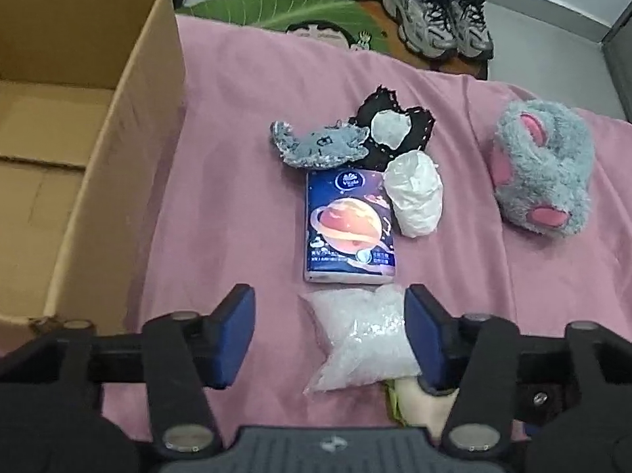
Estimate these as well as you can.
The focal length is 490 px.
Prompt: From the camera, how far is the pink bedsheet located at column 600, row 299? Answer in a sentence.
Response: The z-distance from the camera to the pink bedsheet located at column 600, row 299 is 30.7 centimetres.

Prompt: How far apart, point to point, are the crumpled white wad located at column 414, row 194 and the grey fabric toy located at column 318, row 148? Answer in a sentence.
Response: The estimated distance from the grey fabric toy located at column 318, row 148 to the crumpled white wad located at column 414, row 194 is 6.7 centimetres.

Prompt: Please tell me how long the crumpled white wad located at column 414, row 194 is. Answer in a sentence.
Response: The longest visible dimension of the crumpled white wad located at column 414, row 194 is 5.3 centimetres.

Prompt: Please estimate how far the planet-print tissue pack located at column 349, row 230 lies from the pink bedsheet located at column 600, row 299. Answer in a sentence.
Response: Measured point to point, the planet-print tissue pack located at column 349, row 230 and the pink bedsheet located at column 600, row 299 are 19.4 centimetres apart.

